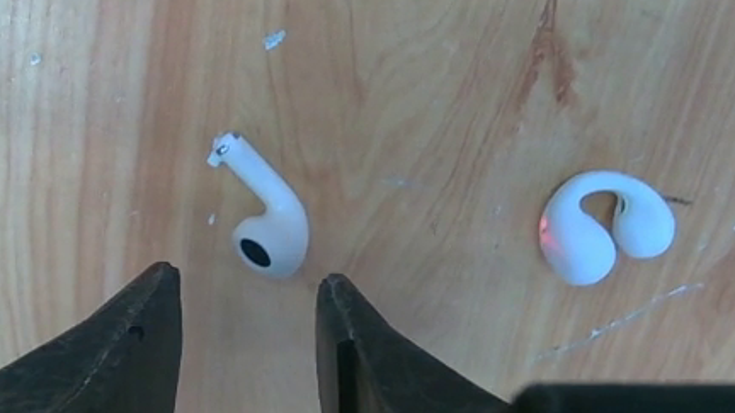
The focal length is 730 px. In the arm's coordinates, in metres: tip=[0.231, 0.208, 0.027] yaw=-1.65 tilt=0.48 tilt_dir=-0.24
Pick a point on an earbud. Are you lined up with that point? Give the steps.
Earbud: at (269, 237)
Spot straight below the gripper: (243, 252)
Offset right in the image ≈ 0.006 m
Offset up in the image ≈ 0.003 m
Image right, in the arm's axes = (cos(yaw), sin(yaw)) = (cos(-1.65), sin(-1.65)) = (-0.079, -0.997)
Image up, in the arm's axes = (-sin(yaw), cos(yaw)) = (0.997, -0.079)
Move = offset right · image right + offset up · image up = 0.006 · (-0.079, -0.997) + 0.003 · (0.997, -0.079) = (0.003, -0.006) m
New position = tip + move = (0.231, 0.208) + (0.003, -0.006) = (0.234, 0.202) m
Length of the move = √(0.003² + (-0.006)²) = 0.007 m
Lined up (within 0.02 m)? 0.007 < 0.02, so yes
